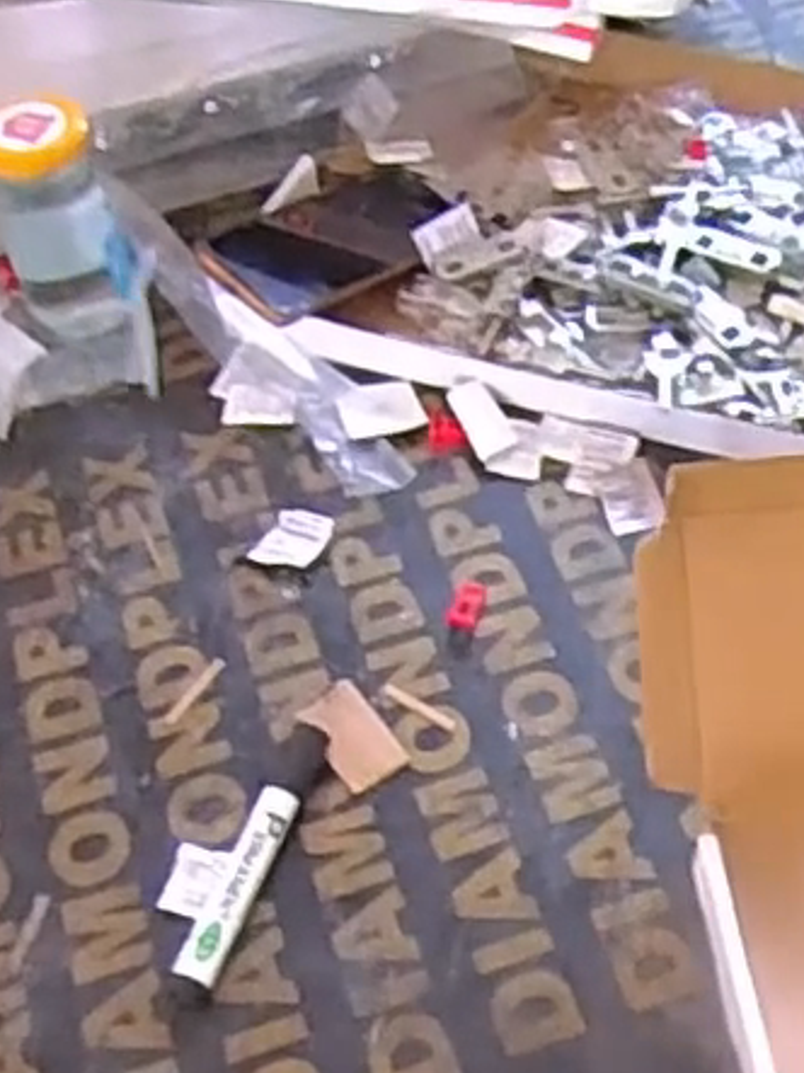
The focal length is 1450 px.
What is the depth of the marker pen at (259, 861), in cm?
61.8
